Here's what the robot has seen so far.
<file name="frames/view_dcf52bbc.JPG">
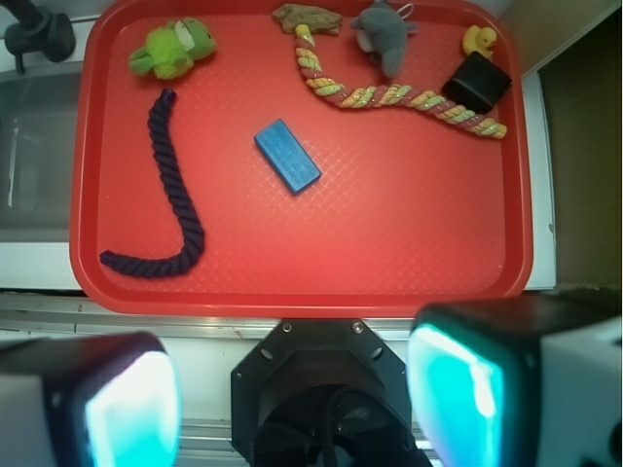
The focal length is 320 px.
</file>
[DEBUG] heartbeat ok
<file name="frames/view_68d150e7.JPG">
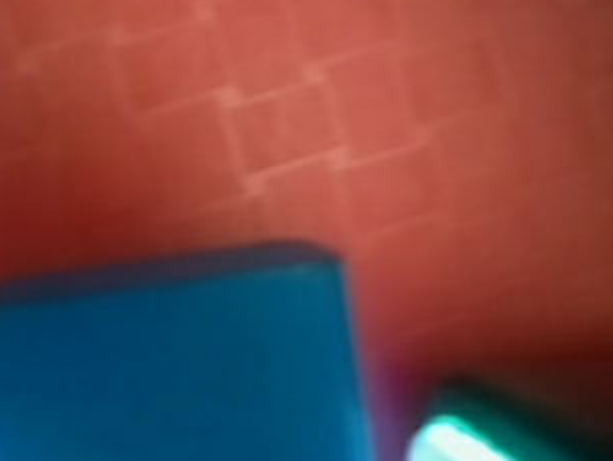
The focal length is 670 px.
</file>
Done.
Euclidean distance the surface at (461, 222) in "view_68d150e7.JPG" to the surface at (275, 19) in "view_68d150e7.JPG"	3 cm
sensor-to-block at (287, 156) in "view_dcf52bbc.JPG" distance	28 cm
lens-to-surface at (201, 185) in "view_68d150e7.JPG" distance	6 cm
